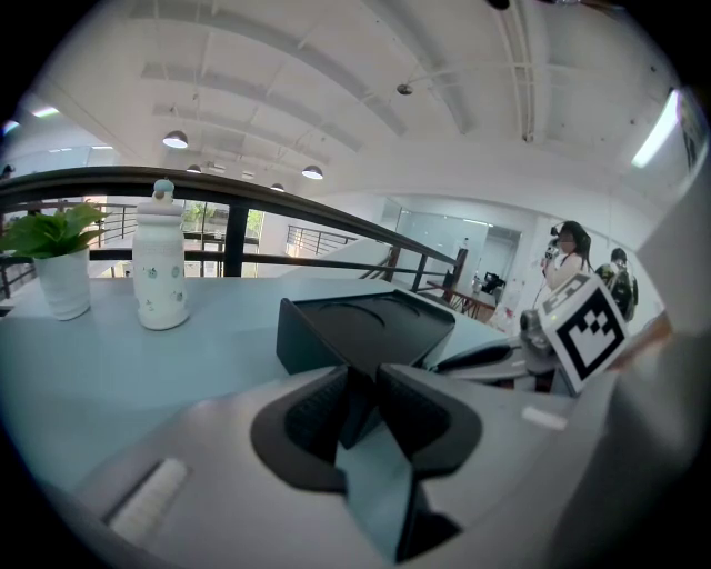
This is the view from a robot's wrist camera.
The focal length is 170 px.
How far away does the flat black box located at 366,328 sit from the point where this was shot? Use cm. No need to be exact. ~19 centimeters.
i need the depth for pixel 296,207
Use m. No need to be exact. ~0.55 meters.
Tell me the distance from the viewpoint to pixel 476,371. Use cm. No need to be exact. ~14 centimeters.
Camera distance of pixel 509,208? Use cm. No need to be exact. ~210 centimeters.
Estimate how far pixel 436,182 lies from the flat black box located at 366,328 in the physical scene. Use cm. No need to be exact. ~364 centimeters.
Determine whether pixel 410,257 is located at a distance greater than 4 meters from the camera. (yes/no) Yes.
